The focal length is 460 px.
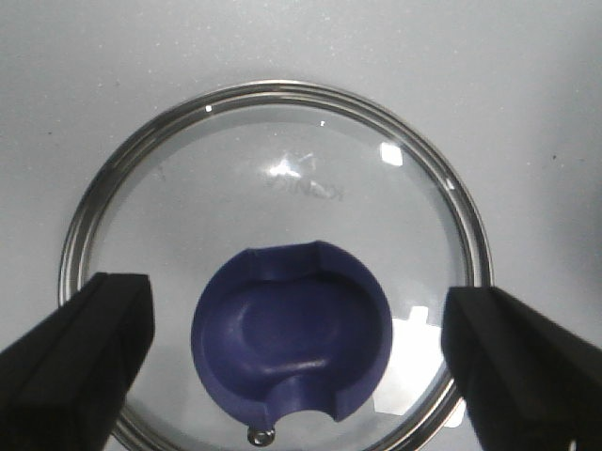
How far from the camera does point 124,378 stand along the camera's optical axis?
88 millimetres

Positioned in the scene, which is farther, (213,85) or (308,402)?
(213,85)

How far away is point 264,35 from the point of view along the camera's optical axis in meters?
0.194

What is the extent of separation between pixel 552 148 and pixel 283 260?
14.0cm

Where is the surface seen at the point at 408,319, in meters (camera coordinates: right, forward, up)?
(0.047, 0.204, -0.051)

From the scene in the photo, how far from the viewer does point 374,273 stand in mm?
202

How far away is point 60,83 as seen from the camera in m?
0.187

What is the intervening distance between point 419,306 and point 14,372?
0.165 metres

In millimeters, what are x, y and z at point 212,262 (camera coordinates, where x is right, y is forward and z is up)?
(-38, 196, -25)

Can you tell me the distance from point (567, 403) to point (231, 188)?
0.483 ft

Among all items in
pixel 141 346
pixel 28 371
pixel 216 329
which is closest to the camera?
pixel 28 371

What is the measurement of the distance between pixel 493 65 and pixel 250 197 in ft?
0.394

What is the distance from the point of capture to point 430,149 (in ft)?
0.645

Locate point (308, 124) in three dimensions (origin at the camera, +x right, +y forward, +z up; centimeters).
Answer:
(0.3, 19.7, 3.4)

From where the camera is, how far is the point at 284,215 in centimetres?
19.7

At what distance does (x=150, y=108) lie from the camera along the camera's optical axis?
0.625 ft

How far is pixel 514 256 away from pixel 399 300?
0.056 metres

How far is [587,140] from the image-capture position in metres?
0.208

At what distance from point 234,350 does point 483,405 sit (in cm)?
8.0

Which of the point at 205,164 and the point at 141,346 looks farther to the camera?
the point at 205,164

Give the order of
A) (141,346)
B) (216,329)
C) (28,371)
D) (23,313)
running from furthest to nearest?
(23,313) → (216,329) → (141,346) → (28,371)

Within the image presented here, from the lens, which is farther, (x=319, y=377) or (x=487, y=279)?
(x=487, y=279)

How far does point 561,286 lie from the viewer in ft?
0.688
